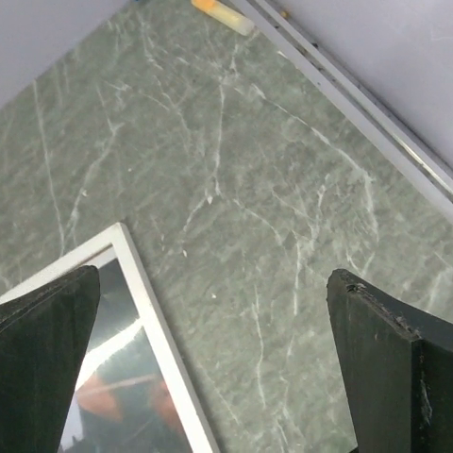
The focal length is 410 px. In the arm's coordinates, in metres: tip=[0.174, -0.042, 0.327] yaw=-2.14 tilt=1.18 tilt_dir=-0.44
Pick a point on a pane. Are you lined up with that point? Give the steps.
Pane: at (122, 412)
Going straight down, the gripper lands at: (318, 323)
Error right in the picture ≈ -0.232 m
Error up in the picture ≈ -0.100 m
Picture right, in the arm's axes = (cos(yaw), sin(yaw)) = (cos(-2.14), sin(-2.14)) = (-0.539, -0.842)
Picture up, in the arm's axes = (-sin(yaw), cos(yaw)) = (0.842, -0.539)
Move = error right × picture right + error up × picture up = -0.232 × (-0.539, -0.842) + (-0.100) × (0.842, -0.539) = (0.041, 0.249) m
Goal = tip + move = (0.174, -0.042) + (0.041, 0.249) = (0.215, 0.207) m
Distance to move = √(0.041² + 0.249²) = 0.252 m
Lined up (within 0.02 m)? 0.252 ≥ 0.02, so no
